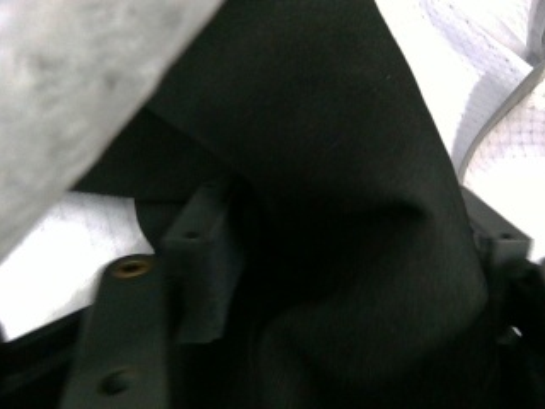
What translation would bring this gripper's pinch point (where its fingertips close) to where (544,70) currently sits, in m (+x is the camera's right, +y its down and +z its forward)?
(0.101, -0.062, 0.044)

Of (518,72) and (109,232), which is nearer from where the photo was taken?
(109,232)

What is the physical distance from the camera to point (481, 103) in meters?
0.175

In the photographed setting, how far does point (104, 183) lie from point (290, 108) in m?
0.059

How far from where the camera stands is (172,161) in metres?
0.106

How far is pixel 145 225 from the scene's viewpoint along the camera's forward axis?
10.5 centimetres

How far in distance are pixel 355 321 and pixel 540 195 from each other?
0.485 feet

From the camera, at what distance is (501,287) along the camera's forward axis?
0.233 feet

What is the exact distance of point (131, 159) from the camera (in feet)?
0.342

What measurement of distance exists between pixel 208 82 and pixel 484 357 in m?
0.074

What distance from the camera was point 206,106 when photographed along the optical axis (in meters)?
0.078

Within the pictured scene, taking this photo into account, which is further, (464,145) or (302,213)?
(464,145)

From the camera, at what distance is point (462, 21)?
0.194 metres

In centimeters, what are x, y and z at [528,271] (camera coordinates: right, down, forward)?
(5.0, 1.3, 6.8)

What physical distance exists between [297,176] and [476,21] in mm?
188

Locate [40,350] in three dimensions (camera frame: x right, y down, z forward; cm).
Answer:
(-4.1, 2.6, 6.8)

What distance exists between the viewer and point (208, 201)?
0.293ft

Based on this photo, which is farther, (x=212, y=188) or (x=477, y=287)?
(x=212, y=188)

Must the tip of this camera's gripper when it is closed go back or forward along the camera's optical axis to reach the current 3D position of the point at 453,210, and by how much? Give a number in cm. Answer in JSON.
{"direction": "back", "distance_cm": 4.0}

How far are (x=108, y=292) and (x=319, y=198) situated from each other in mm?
43

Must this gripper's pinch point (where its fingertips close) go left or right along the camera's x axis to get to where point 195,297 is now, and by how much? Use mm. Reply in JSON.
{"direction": "left", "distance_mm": 35}

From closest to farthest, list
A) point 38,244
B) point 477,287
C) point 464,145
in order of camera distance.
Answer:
point 477,287, point 38,244, point 464,145

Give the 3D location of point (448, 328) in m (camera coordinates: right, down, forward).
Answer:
(0.031, 0.022, 0.062)

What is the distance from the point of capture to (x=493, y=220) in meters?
0.077

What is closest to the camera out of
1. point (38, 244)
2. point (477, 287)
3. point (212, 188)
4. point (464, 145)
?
point (477, 287)

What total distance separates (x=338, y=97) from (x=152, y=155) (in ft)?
0.187

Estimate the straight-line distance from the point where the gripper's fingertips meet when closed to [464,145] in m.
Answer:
0.093
